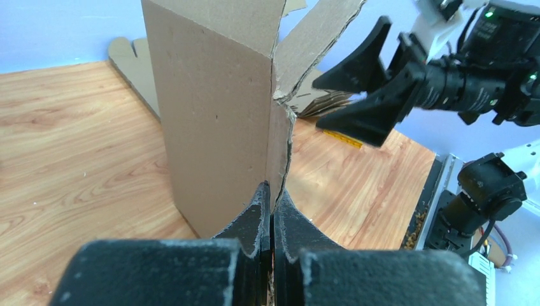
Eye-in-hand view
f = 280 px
The z-distance from the camera to the cardboard at 216,108 is 18.3 centimetres.
The z-distance from the camera to the point at 153,220 is 35.6 centimetres.
The z-distance from the camera to the point at 68,36 is 53.9 centimetres.
The z-distance from the camera to the point at 512,80 is 29.9 centimetres.
The z-distance from the camera to the point at 392,32 is 73.7 centimetres.
The z-distance from the camera to the point at 151,187 is 39.4 centimetres.
